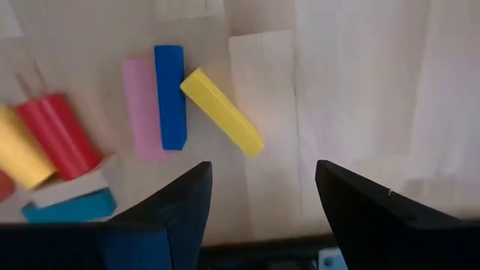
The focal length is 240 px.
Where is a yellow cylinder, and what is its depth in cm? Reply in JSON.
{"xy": [21, 156], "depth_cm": 17.3}
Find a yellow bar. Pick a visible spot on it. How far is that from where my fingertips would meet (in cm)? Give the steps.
Where the fingertips would meet: at (262, 175), depth: about 10.9 cm
Yellow bar: at (221, 111), depth: about 16.4 cm
Ahead = object depth - fingertip depth = 16.4 - 10.9 = 5.5 cm
Right of the fingertips: about -2.2 cm
Down from the fingertips: about -3.4 cm
Distance = sqrt(ahead^2 + right^2 + down^2) = sqrt(5.5^2 + (-2.2)^2 + (-3.4)^2) = 6.8 cm
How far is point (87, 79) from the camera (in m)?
0.18
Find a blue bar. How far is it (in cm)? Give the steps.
Location: (170, 95)
Opposite edges: (168, 45), (174, 150)
Apparent size = sqrt((174 - 168)^2 + (150 - 45)^2) = 105 px
Actual size: about 7.2 cm
Distance = focal length * actual size / apparent size = 240 * 7.2 / 105 = 16.5 cm
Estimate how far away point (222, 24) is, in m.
0.17
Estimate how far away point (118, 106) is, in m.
0.19
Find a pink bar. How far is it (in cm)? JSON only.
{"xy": [139, 110], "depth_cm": 18.1}
